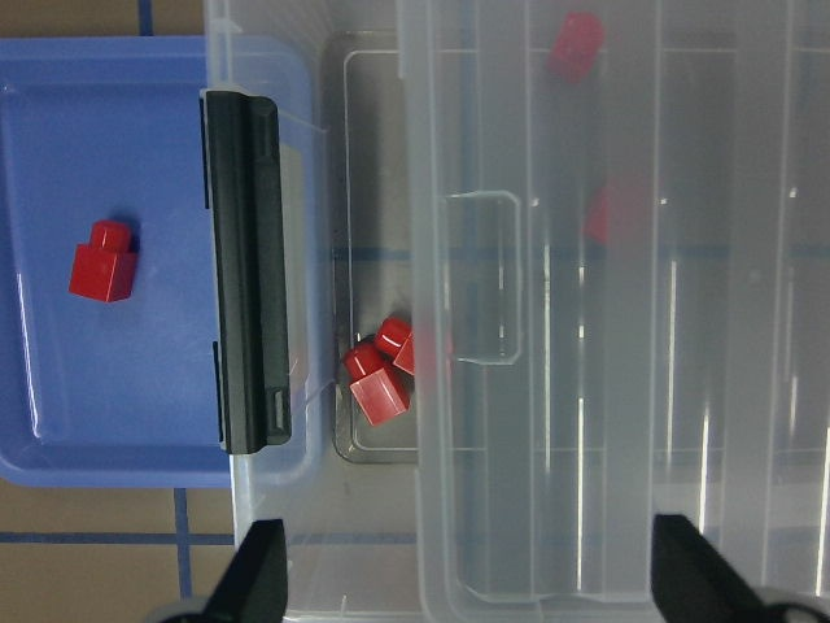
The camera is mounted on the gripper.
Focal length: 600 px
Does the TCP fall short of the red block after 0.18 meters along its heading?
Yes
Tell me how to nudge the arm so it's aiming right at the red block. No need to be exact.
0.25 meters left; 0.06 meters up
